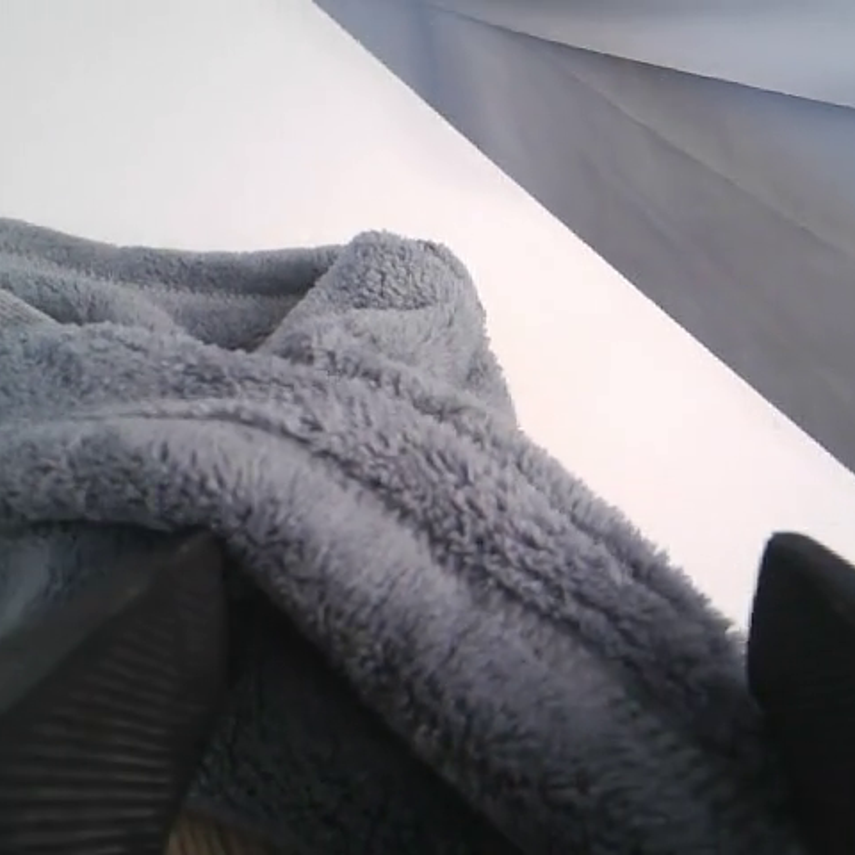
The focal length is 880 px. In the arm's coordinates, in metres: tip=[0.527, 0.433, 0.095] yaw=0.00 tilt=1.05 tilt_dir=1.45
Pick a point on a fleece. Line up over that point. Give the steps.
Fleece: pixel (360, 481)
Spot straight below the gripper: (374, 835)
Error right in the image ≈ -0.020 m
Error up in the image ≈ 0.025 m
Image right, in the arm's axes = (cos(yaw), sin(yaw)) = (cos(0.00), sin(0.00)) = (1.000, 0.000)
Image up, in the arm's axes = (-sin(yaw), cos(yaw)) = (0.000, 1.000)
Move = error right * image right + error up * image up = -0.020 * (1.000, 0.000) + 0.025 * (0.000, 1.000) = (-0.020, 0.025) m
Target = tip + move = (0.527, 0.433) + (-0.020, 0.025) = (0.507, 0.458) m
Distance to move = sqrt((-0.020)^2 + 0.025^2) = 0.032 m
Lined up already (within 0.02 m)? 0.032 >= 0.02, so no
